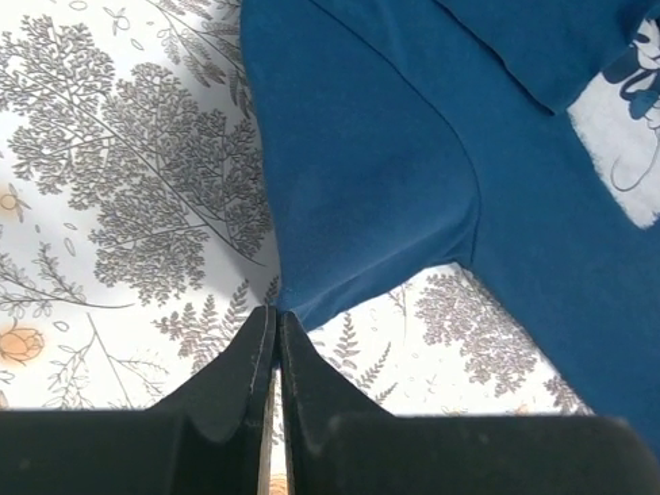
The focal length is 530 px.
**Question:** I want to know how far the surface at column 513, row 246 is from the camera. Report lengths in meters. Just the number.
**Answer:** 0.359

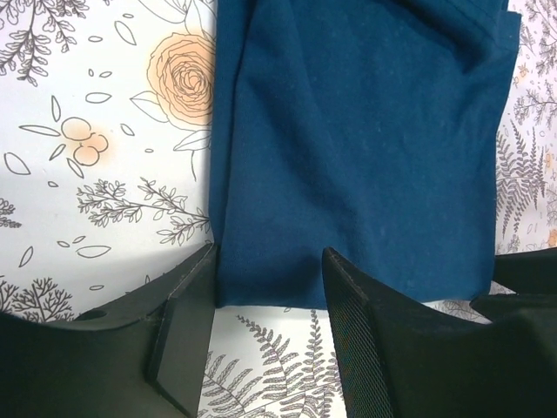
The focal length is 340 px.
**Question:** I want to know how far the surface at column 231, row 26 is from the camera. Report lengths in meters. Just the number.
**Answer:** 0.147

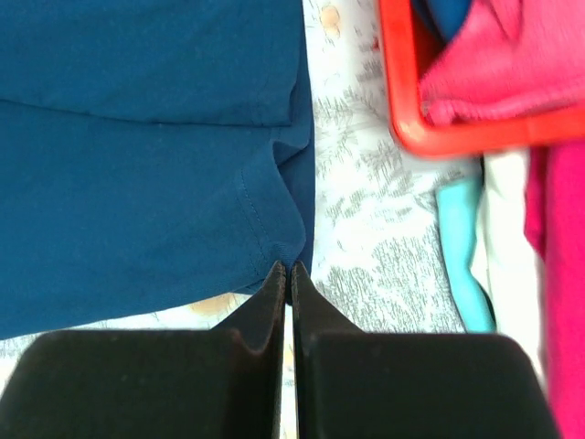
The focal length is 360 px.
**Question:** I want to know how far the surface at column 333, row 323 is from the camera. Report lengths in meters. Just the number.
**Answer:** 0.084

